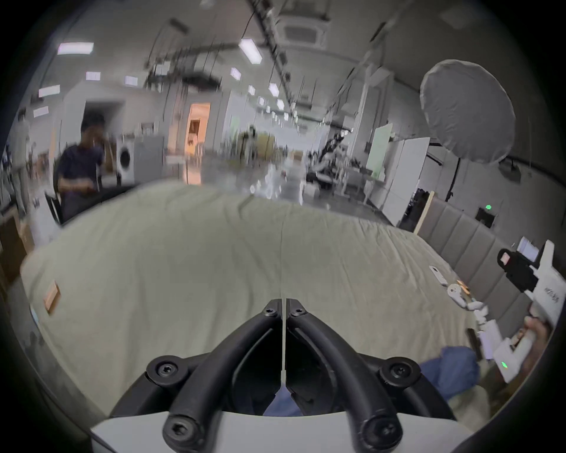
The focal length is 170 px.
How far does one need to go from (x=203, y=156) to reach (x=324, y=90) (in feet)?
18.681

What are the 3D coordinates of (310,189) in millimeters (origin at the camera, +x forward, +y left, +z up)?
(3285, -548, 753)

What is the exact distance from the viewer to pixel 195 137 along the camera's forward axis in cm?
577.7

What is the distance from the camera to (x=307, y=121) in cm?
610.3

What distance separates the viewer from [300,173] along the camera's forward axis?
206.48 inches

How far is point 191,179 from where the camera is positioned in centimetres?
291.5

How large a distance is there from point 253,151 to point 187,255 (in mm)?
6206

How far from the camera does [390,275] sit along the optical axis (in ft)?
1.758

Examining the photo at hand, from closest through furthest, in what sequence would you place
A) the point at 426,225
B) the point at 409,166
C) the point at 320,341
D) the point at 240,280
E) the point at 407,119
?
1. the point at 320,341
2. the point at 240,280
3. the point at 426,225
4. the point at 409,166
5. the point at 407,119

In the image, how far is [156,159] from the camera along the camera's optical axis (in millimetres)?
1848

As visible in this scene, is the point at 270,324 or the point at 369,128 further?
the point at 369,128

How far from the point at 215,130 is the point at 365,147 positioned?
5765mm

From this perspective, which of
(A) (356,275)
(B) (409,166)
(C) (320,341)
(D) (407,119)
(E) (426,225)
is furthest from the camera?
(D) (407,119)

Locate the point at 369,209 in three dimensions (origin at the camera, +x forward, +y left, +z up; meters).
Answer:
(3.418, -1.928, 0.390)

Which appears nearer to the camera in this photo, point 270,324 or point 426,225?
point 270,324

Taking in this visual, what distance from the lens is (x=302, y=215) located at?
0.859 metres

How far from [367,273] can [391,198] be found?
3294 mm

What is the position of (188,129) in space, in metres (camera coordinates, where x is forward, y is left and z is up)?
(5.610, 4.011, 4.143)

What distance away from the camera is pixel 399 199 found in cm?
268.7

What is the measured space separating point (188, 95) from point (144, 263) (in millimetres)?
8338

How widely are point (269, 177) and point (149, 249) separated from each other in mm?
3961

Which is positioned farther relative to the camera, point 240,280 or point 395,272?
point 395,272

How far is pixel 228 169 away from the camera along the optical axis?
427.7 centimetres
